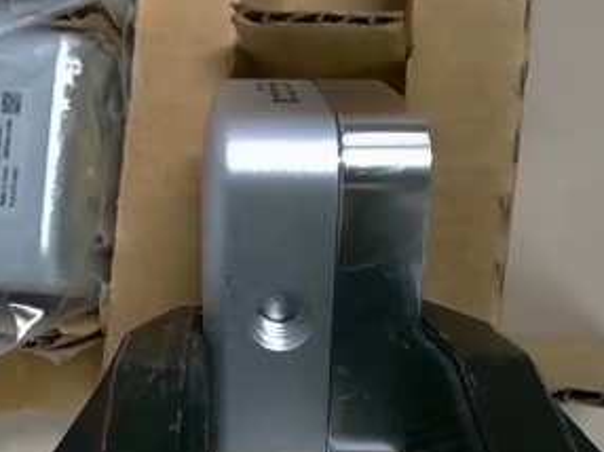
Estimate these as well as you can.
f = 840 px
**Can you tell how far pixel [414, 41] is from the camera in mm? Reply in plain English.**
Looks like 124 millimetres.

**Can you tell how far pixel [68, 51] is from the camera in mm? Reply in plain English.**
Looks like 120 millimetres.

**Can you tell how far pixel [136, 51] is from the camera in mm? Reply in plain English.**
Looks like 129 millimetres.

